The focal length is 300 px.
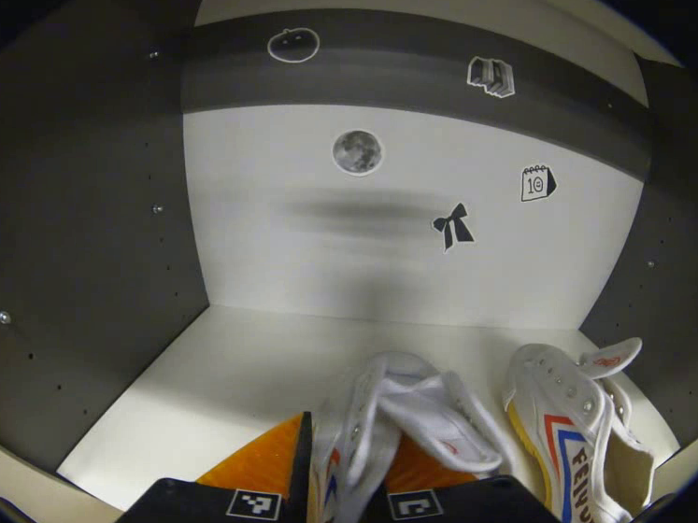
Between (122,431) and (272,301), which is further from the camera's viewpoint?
(272,301)

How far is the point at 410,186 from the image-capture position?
0.805ft

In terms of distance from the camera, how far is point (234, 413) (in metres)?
0.18

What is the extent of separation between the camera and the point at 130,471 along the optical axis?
0.335 feet

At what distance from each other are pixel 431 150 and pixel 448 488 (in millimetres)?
248

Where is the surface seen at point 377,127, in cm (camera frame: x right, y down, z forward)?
(2.3, -12.4, 22.0)

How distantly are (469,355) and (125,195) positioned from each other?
0.34 metres

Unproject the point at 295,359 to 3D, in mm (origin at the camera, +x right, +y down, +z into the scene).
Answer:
(-47, 98, 248)

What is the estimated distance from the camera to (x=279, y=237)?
0.923 ft

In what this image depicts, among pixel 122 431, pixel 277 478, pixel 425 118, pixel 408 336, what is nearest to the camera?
pixel 277 478

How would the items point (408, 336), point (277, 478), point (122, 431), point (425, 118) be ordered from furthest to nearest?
1. point (408, 336)
2. point (425, 118)
3. point (122, 431)
4. point (277, 478)

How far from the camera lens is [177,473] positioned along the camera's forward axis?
0.11 m

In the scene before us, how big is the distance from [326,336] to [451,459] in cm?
21.4

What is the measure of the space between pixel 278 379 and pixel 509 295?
258mm

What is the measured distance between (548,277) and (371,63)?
298 millimetres

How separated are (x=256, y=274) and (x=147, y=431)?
208 millimetres

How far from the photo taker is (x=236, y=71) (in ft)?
0.63

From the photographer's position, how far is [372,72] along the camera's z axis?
7.60 inches

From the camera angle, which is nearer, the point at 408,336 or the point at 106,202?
the point at 106,202

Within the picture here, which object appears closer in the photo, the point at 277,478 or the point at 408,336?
the point at 277,478

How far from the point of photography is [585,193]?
224mm

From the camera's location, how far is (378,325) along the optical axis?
0.31 metres

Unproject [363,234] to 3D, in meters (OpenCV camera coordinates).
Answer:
(0.013, -0.028, 0.274)
